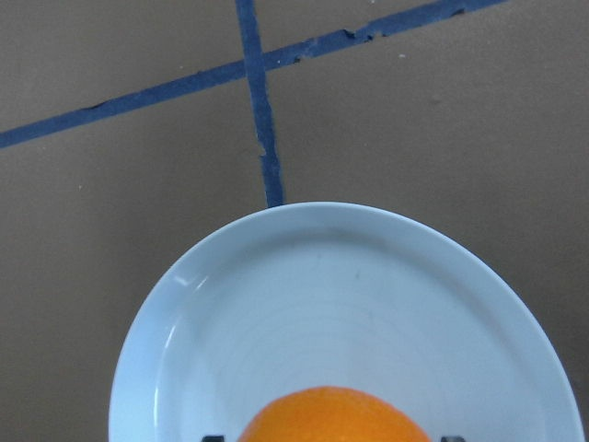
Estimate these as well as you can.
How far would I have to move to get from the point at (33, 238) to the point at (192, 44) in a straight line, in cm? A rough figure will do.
14cm
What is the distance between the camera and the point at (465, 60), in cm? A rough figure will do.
19cm
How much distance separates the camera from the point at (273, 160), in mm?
208mm
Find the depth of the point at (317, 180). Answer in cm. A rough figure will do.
20cm
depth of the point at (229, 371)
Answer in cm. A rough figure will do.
20cm
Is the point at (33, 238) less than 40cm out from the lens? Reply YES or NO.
YES
